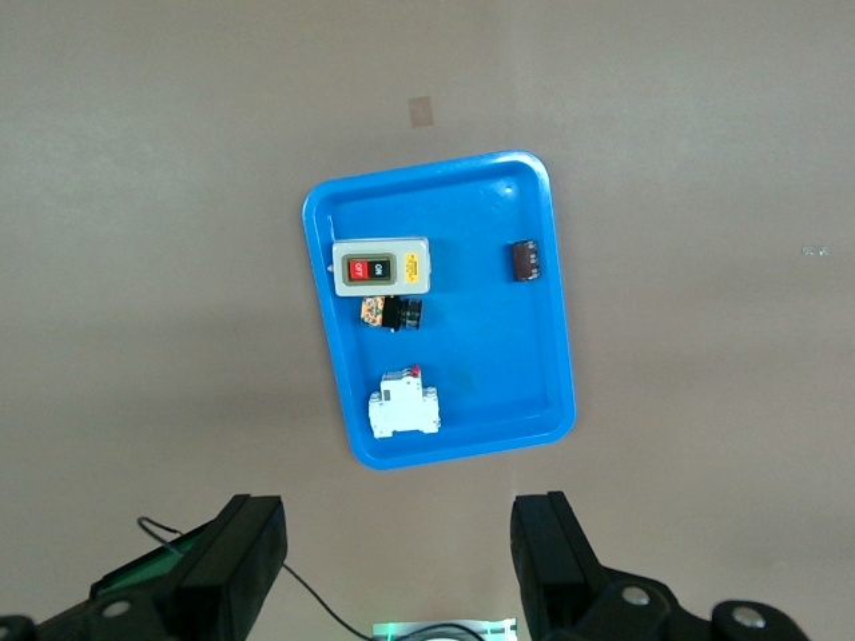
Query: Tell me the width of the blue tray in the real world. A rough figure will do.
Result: 26 cm
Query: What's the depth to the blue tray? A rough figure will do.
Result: 60 cm
